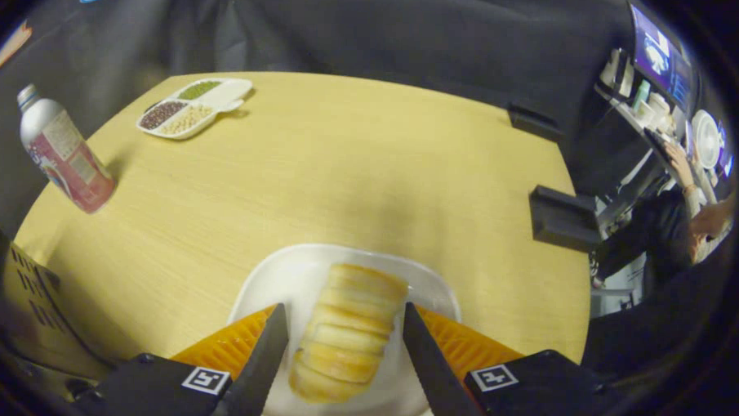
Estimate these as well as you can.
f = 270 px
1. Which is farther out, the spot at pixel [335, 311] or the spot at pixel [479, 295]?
the spot at pixel [479, 295]
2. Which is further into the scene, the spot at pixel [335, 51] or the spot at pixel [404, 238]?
the spot at pixel [335, 51]
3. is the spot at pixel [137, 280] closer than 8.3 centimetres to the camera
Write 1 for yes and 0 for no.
0
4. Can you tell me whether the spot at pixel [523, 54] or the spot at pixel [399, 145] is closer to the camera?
the spot at pixel [399, 145]
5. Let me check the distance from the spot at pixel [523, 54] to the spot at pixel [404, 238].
52.3 centimetres
